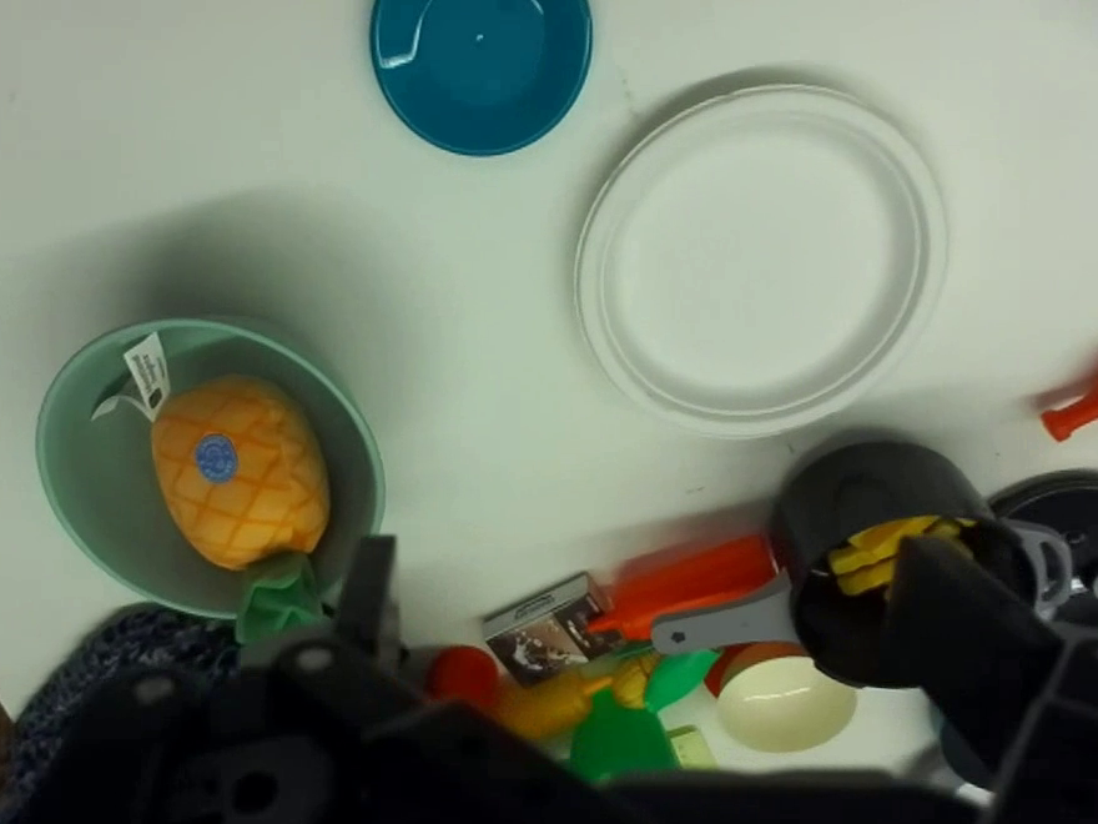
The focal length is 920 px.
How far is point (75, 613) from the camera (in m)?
0.60
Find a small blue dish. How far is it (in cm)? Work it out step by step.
Position in the image: (483, 74)
Endpoints: (376, 78), (585, 78)
Span in pixels = 585 - 376 = 209 px
True span ≈ 9.5 cm
Depth = focal length · true span / span in pixels = 920 · 9.5 / 209 = 41.8 cm
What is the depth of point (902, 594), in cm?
15.6
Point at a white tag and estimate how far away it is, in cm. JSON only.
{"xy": [147, 370], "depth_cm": 44.3}
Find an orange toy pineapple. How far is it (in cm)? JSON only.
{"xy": [241, 482], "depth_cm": 43.8}
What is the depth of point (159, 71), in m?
0.43
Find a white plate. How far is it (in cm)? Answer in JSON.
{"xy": [761, 261], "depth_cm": 45.6}
